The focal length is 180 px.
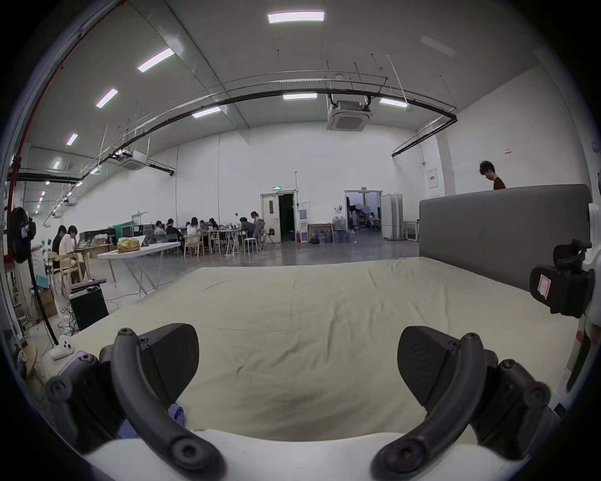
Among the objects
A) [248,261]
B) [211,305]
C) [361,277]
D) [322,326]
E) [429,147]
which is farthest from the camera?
[429,147]

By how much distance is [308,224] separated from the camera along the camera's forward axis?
7246 millimetres

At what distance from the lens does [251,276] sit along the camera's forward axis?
3.751 ft

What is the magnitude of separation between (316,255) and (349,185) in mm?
4171

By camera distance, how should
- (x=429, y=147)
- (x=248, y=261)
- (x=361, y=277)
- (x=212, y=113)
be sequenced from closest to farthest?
(x=361, y=277) < (x=248, y=261) < (x=212, y=113) < (x=429, y=147)

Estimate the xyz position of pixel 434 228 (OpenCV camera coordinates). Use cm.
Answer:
(106.6, -10.5, 115.3)

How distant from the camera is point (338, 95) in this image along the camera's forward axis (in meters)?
4.773

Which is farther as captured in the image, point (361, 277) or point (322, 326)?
point (361, 277)

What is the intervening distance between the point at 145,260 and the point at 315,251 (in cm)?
567.6

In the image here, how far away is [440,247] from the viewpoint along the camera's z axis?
1.098 m

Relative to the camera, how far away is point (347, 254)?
4455 mm

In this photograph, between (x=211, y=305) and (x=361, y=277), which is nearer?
(x=211, y=305)

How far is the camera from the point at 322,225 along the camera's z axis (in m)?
6.928

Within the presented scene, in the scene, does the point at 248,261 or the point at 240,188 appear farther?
the point at 240,188

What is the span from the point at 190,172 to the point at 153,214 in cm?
313.9

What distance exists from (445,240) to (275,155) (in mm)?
7467

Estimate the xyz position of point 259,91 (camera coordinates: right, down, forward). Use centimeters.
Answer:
(-134.8, -488.3, 434.9)

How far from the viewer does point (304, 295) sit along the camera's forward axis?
79.9cm

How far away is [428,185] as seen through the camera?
272.70 inches

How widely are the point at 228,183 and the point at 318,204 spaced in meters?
4.102

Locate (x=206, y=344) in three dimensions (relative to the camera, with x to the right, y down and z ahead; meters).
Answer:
(-0.282, 0.308, 0.427)

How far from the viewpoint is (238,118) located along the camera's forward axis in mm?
5618

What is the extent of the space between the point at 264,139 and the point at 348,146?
3.746m
